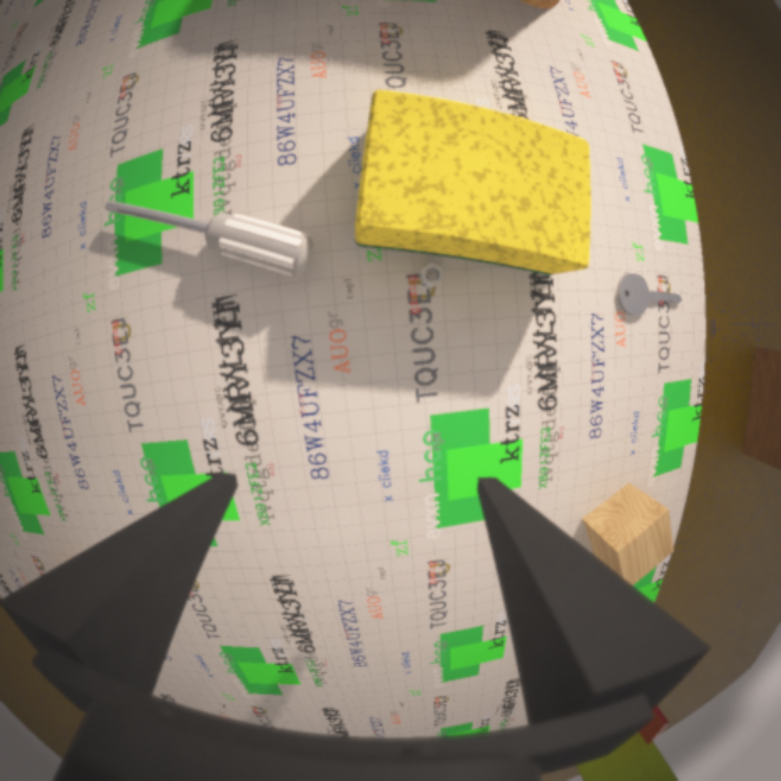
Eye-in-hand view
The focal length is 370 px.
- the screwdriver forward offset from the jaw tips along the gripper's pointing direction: 5 cm
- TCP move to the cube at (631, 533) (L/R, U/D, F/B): right by 15 cm, down by 6 cm, forward by 3 cm
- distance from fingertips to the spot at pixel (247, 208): 14 cm
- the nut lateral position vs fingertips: right by 3 cm
